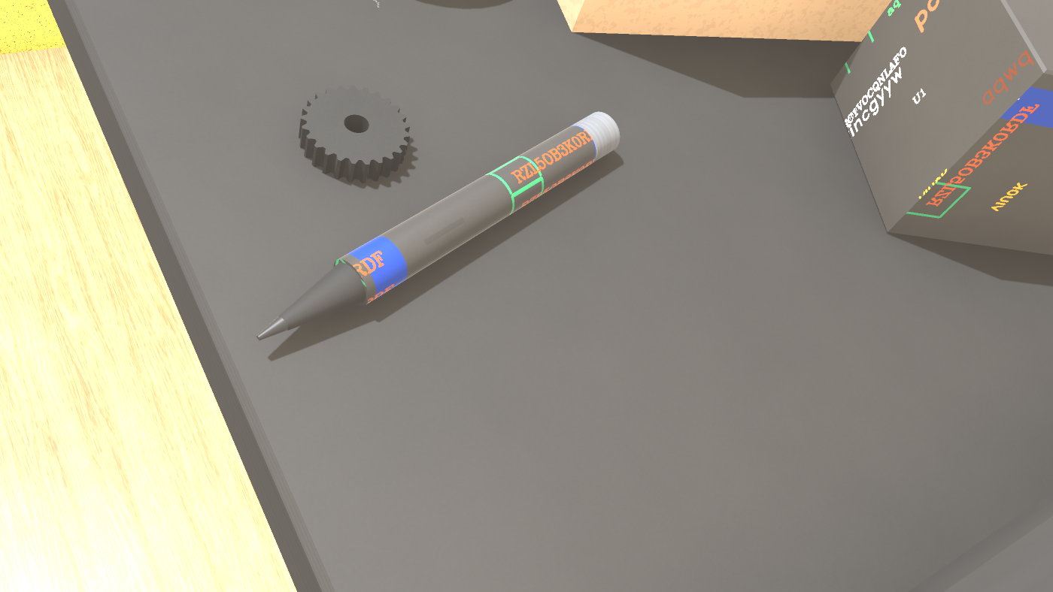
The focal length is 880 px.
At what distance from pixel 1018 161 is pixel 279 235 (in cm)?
22.0

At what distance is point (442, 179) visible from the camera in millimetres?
253

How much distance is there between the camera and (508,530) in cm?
19.9

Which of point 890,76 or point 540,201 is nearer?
point 540,201

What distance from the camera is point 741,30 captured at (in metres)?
0.34

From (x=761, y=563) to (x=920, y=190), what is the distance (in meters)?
0.14

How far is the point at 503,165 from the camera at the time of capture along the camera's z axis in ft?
0.81

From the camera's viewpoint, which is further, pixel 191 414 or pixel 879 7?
pixel 191 414

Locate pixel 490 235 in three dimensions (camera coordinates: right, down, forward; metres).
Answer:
(-0.010, -0.017, 0.246)

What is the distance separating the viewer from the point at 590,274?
0.25 m

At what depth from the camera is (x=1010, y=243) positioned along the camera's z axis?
0.31 meters

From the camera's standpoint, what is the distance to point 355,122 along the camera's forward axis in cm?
25.0

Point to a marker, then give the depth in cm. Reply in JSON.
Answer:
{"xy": [450, 222], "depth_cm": 22.8}

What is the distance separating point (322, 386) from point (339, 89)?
9.2cm

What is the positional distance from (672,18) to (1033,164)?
12.8cm

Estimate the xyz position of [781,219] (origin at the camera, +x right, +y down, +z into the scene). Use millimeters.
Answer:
(82, -25, 285)

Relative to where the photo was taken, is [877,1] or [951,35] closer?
[951,35]

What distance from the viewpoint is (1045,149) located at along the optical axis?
0.27 m
